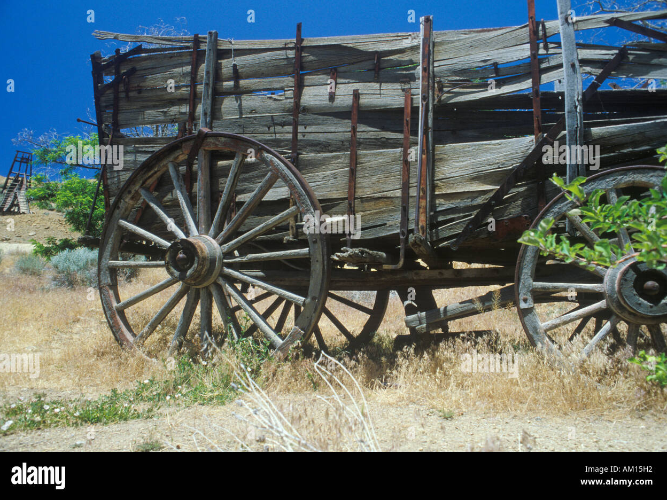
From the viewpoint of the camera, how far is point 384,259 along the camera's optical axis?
393cm

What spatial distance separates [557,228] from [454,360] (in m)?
1.42

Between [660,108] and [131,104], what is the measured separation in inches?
203

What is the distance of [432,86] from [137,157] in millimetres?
3247

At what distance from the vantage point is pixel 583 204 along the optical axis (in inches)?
137

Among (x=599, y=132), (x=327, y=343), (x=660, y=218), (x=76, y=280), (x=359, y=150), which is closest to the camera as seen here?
(x=660, y=218)

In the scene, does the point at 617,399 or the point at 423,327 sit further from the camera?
the point at 423,327

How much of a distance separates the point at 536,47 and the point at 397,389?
120 inches

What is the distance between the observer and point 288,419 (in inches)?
105

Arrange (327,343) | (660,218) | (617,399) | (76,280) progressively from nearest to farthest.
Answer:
(660,218) → (617,399) → (327,343) → (76,280)

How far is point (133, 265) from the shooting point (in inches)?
186

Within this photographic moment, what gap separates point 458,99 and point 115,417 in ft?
12.3

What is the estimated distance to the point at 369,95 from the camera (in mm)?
4154

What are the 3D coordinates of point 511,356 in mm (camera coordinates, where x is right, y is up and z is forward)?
(1495, -895, 3677)

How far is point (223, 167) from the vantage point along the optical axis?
15.0 ft

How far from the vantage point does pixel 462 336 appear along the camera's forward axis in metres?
4.64

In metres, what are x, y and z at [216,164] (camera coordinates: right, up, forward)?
(-1.24, 0.90, 4.60)

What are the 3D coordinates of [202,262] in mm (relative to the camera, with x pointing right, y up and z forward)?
(-1225, -113, 4097)

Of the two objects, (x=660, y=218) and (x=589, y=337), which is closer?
(x=660, y=218)

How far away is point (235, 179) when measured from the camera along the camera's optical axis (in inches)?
167

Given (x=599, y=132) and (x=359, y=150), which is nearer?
(x=599, y=132)

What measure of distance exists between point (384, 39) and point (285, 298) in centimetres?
264
